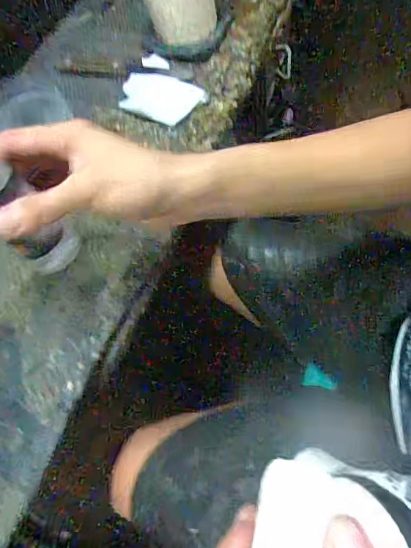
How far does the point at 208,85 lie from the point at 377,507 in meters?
0.437

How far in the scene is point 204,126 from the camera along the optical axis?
0.465 meters

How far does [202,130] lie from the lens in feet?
1.522

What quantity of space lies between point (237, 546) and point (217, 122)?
392 millimetres

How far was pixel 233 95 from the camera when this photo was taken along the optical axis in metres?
0.485

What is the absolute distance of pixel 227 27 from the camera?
522mm

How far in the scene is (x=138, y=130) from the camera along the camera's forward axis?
490mm

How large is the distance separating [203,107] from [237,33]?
12.2 cm

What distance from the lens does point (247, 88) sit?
1.620 feet

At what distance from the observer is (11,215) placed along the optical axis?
279 mm

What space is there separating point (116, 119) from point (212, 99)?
0.370ft

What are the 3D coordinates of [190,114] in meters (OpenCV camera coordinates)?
(-0.016, -0.182, 0.472)

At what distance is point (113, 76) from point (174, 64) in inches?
2.91

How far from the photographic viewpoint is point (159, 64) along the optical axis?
1.663 ft

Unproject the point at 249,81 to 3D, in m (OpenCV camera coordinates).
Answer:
(0.053, -0.233, 0.494)

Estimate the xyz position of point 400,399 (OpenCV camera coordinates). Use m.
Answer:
(0.188, 0.117, 0.414)

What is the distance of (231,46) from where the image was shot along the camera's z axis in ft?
1.650
